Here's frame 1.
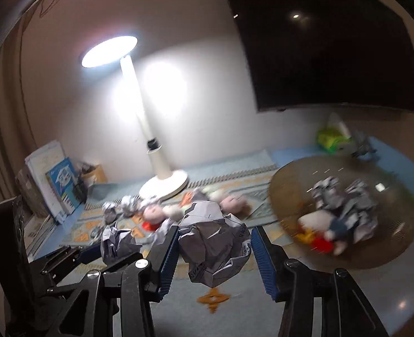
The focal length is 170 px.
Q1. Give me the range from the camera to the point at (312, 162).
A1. ~297 mm

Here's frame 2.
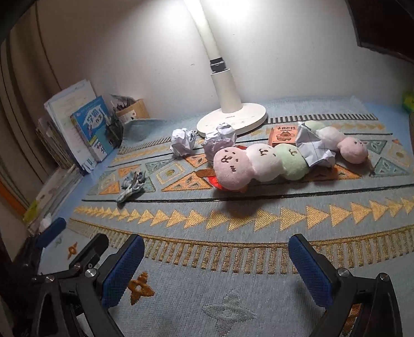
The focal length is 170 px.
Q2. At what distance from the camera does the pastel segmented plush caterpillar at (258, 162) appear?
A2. ~164 mm

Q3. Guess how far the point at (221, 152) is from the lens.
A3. ~182 mm

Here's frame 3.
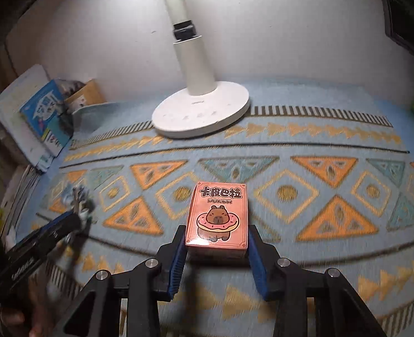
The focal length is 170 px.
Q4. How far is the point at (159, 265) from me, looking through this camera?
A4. ~69 mm

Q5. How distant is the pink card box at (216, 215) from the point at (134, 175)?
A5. ~136 mm

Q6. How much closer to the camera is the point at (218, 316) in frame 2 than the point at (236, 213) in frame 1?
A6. 213 mm

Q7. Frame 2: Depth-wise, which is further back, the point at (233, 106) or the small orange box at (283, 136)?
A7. the point at (233, 106)

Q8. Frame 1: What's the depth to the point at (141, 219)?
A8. ~388 mm

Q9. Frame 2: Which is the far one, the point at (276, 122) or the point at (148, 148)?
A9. the point at (148, 148)

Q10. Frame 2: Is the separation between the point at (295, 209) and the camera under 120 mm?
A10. no

